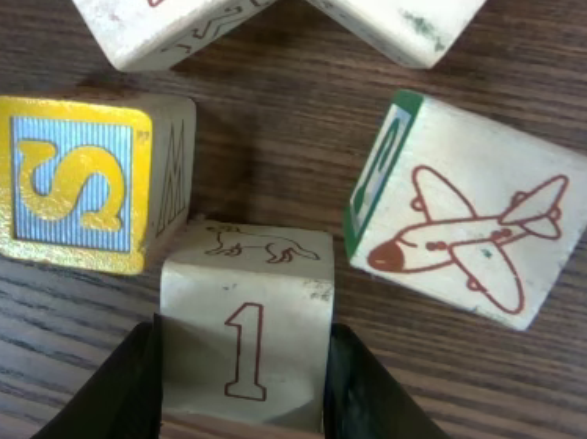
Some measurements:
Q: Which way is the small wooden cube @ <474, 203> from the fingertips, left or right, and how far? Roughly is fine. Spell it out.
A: right thirty-five millimetres
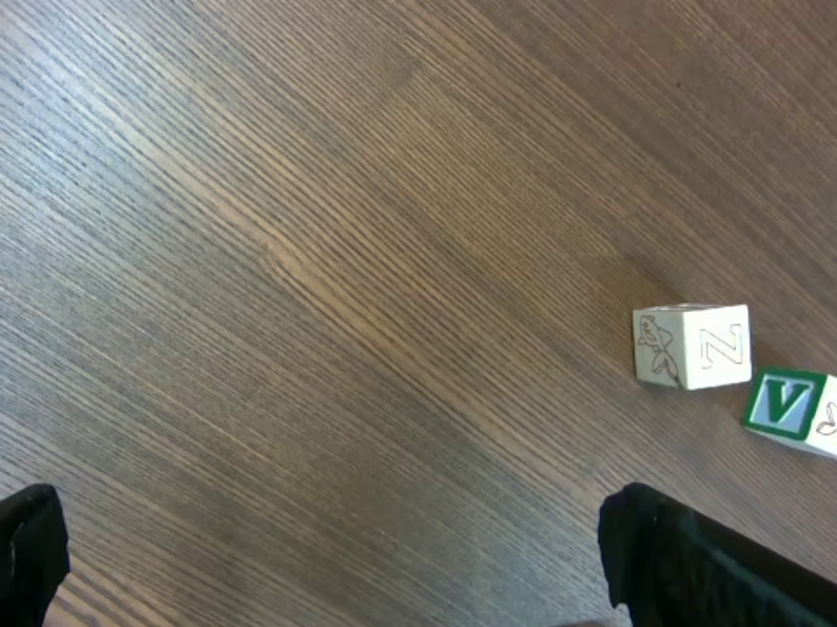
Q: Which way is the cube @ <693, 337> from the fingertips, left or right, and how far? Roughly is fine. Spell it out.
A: right one hundred thirty-two millimetres
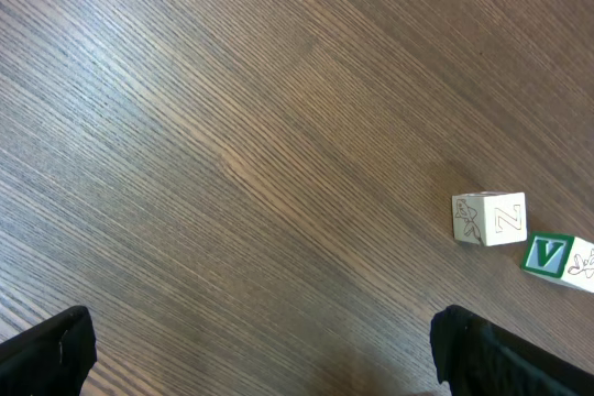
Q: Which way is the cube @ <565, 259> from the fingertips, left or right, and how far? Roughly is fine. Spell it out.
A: right one hundred eighty-nine millimetres
